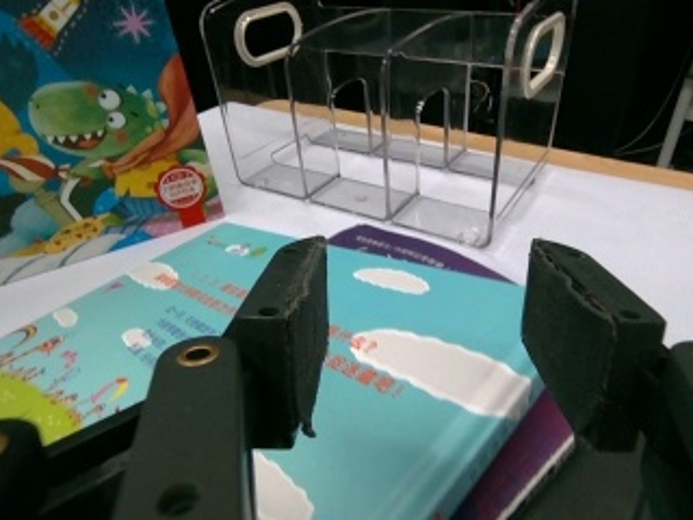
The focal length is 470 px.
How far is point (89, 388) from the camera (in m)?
0.195
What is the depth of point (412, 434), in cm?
13.3
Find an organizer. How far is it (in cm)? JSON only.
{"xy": [388, 102], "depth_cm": 31.1}
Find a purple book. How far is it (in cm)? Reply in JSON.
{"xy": [538, 447], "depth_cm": 15.3}
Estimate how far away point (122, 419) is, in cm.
6.8
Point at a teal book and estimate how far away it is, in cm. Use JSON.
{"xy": [432, 384], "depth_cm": 14.8}
